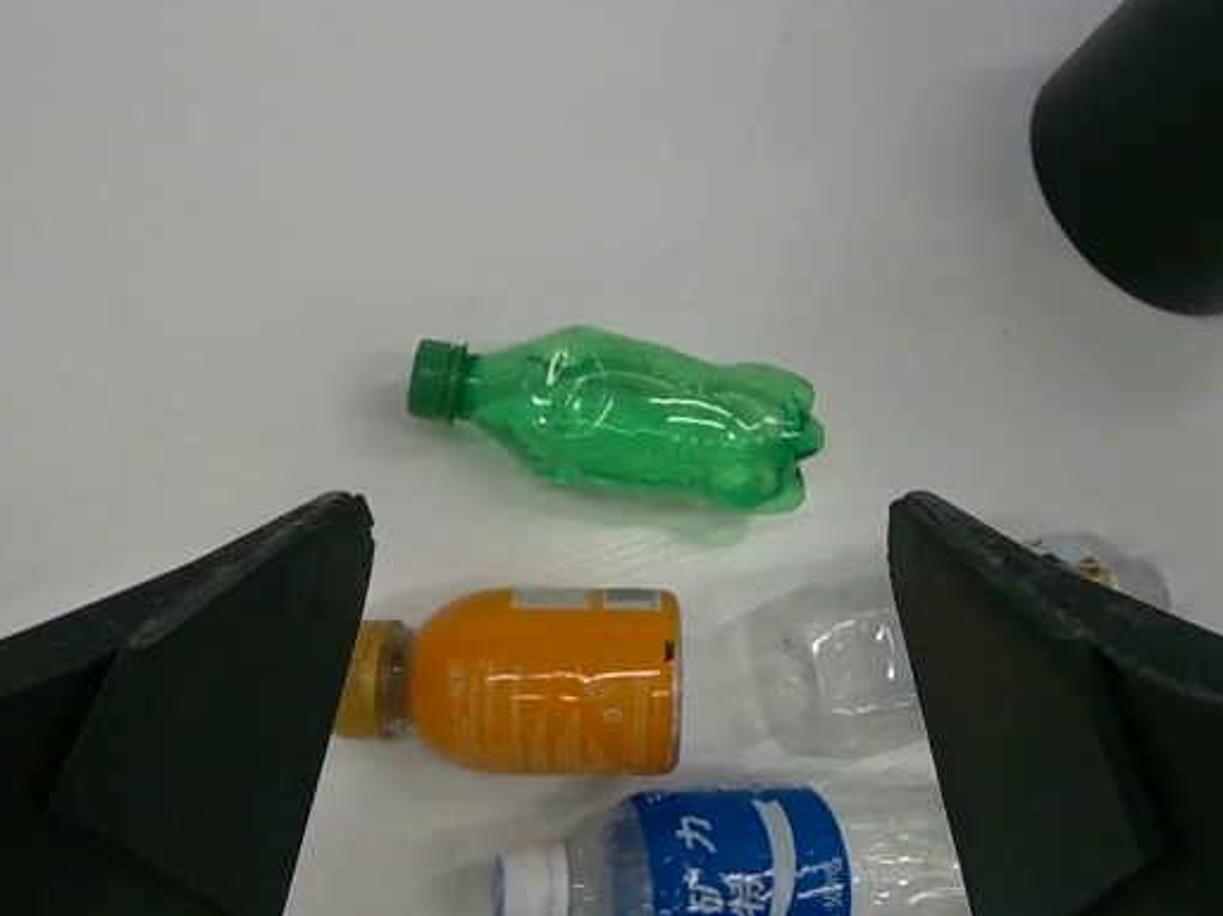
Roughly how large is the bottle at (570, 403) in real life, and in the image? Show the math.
Actual size ~ 15.6 cm
Edges: (414, 370), (808, 455)
Apparent size = sqrt((808 - 414)**2 + (455 - 370)**2) = 403 px
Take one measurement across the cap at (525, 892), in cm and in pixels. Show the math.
Actual size ~ 2.4 cm
Edges: (494, 892), (568, 892)
Apparent size = 568 - 494 = 74 px
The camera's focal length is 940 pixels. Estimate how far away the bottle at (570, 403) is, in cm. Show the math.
Distance = focal length * actual size / apparent size = 940 * 15.6 / 403 = 36.4 cm
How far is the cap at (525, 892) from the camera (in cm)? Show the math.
Distance = focal length * actual size / apparent size = 940 * 2.4 / 74 = 30.5 cm
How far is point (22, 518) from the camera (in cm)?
32.6
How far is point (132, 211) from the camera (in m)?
0.37
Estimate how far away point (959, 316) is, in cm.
47.6
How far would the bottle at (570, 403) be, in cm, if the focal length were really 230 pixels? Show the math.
Distance = focal length * actual size / apparent size = 230 * 15.6 / 403 = 8.9 cm
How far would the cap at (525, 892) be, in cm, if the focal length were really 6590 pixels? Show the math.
Distance = focal length * actual size / apparent size = 6590 * 2.4 / 74 = 213.7 cm
